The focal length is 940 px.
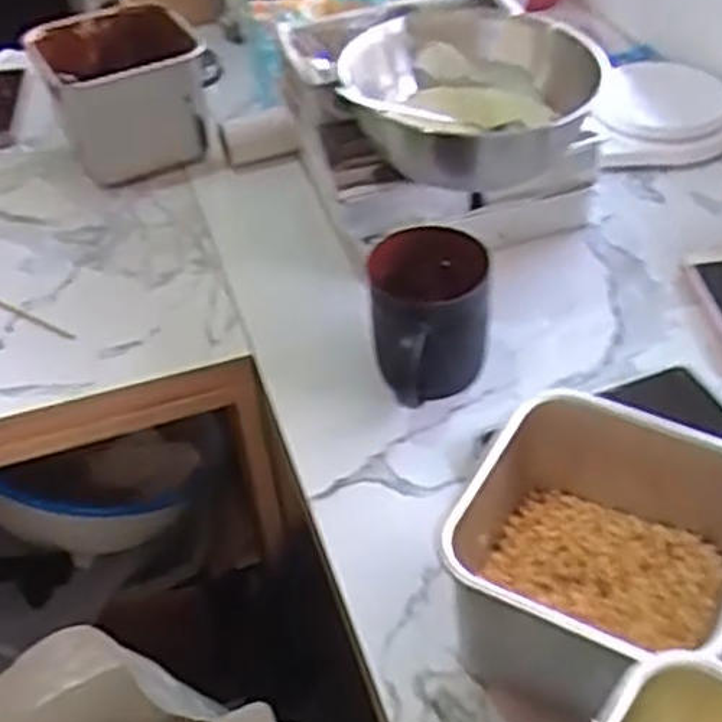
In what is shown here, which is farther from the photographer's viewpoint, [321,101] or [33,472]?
[33,472]

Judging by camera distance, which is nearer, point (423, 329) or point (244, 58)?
point (423, 329)

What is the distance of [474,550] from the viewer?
0.487 metres

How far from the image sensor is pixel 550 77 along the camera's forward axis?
701mm

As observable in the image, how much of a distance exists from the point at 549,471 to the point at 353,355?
197mm

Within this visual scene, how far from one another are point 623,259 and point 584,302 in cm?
5.7

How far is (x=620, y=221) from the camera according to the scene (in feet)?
2.640

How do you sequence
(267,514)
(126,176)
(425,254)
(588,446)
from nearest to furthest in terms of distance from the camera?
(588,446)
(425,254)
(267,514)
(126,176)

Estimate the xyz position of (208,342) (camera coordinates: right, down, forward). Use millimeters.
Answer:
(-114, -13, 713)

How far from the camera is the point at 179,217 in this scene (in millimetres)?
853

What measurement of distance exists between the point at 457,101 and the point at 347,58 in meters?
0.102

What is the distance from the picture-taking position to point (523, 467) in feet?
1.815

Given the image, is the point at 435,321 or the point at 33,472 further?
the point at 33,472

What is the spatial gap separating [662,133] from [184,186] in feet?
1.476

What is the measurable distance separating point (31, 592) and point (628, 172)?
2.191 ft

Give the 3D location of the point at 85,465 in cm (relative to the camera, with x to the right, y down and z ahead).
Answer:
(-29.8, 11.4, 102.9)

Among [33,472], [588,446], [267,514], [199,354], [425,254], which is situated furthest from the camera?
[33,472]

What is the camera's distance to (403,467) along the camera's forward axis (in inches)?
24.38

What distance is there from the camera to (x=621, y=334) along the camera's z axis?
0.699m

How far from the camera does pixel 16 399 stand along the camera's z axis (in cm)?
69.4

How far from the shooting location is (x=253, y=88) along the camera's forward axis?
103.2cm

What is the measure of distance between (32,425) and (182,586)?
40.3 cm

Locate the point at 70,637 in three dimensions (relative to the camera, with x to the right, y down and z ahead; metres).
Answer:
(-0.230, 0.219, 0.746)
